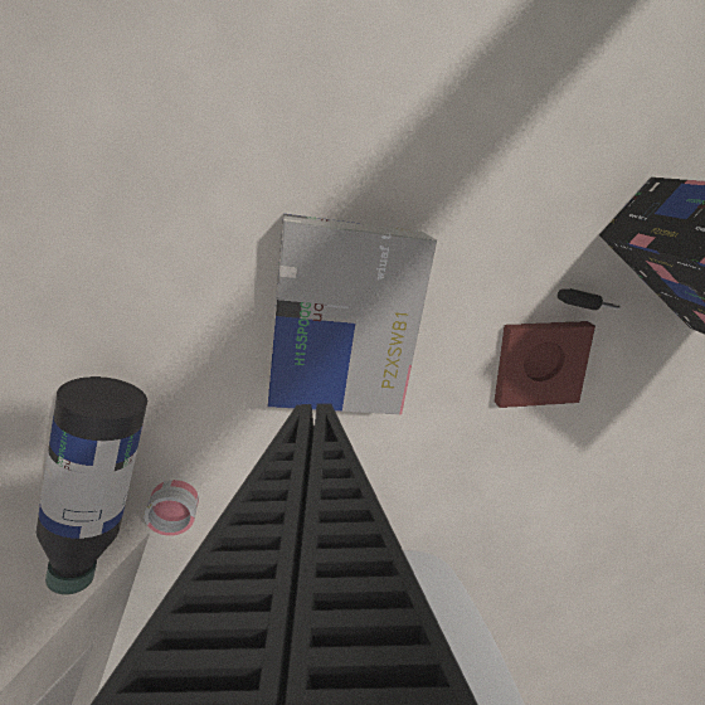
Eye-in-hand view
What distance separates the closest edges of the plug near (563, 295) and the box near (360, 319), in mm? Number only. 103
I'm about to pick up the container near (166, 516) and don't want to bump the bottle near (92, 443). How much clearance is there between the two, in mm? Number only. 13
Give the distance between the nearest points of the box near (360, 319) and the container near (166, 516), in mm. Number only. 99
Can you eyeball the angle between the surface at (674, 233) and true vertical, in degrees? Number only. 0
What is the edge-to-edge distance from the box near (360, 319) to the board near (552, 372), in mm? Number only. 72
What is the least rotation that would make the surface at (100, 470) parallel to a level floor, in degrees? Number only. 24
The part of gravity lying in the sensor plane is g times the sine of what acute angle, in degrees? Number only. 24
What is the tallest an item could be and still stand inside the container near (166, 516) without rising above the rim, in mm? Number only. 16
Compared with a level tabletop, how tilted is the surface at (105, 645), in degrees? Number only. 90
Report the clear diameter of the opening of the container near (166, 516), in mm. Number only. 28
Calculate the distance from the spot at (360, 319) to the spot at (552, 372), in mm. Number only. 161
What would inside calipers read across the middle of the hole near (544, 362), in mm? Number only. 31
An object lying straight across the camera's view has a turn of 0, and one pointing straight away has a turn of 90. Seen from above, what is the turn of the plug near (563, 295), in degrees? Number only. 14
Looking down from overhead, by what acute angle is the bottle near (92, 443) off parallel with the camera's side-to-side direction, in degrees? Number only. 71
